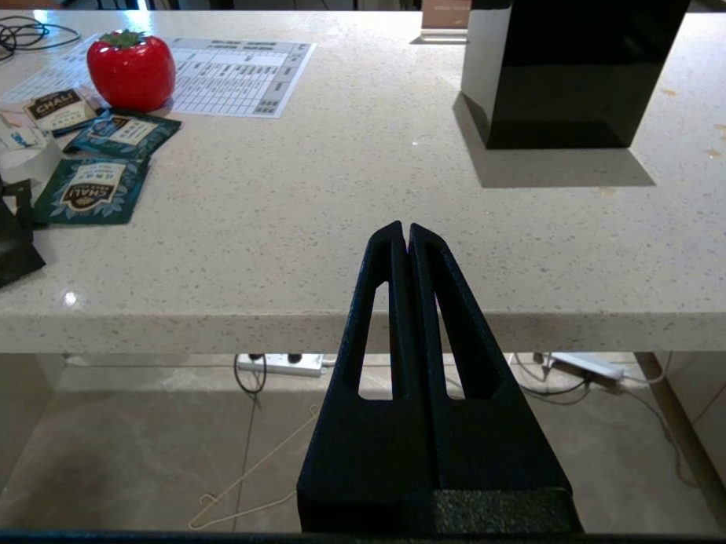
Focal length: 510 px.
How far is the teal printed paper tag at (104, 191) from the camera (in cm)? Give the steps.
Actual size ≈ 7.6 cm
Edges: (43, 191), (140, 191)
Size in pixels = 140 - 43 = 97 px
Depth = focal length · actual size / size in pixels = 510 · 7.6 / 97 = 40.0 cm
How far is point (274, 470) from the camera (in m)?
1.129
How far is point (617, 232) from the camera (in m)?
0.372
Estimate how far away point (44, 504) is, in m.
1.080
